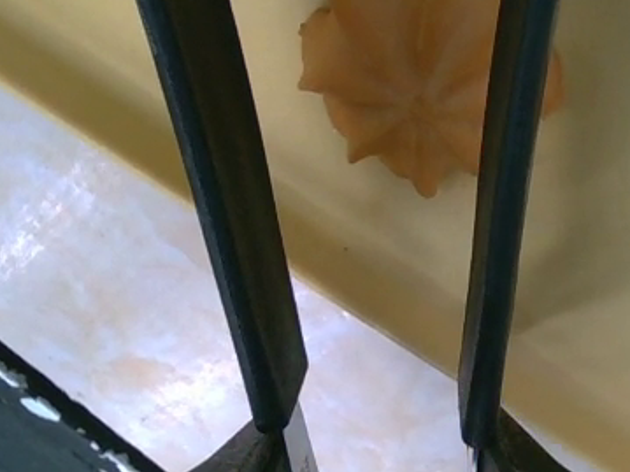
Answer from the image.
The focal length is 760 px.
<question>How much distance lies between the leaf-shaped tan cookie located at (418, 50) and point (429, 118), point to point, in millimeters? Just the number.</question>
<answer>11</answer>
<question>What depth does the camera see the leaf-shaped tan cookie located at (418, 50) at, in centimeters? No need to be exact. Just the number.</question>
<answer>12</answer>
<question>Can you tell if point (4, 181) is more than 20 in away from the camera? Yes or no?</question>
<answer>no</answer>
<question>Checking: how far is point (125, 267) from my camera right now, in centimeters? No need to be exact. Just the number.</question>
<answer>19</answer>
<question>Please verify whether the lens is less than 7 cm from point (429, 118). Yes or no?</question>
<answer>no</answer>
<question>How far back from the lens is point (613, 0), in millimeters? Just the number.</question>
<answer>117</answer>
